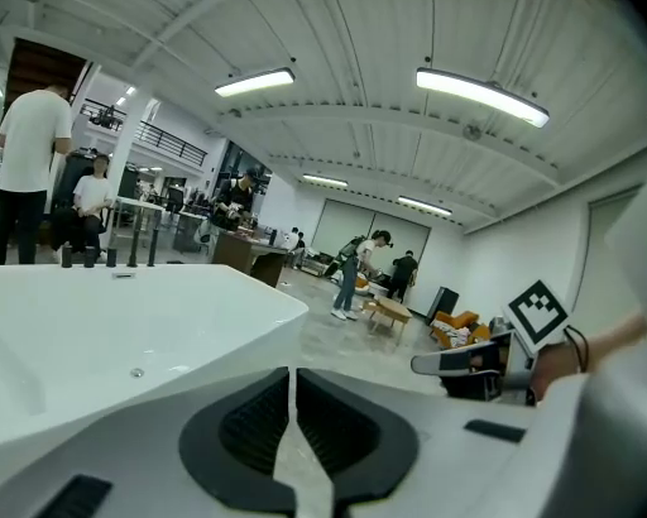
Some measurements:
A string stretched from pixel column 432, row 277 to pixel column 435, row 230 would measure 1.2 m.
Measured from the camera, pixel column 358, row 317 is 3.1 m away.
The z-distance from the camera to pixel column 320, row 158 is 4.3 m.
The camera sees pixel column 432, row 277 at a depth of 4.7 m.
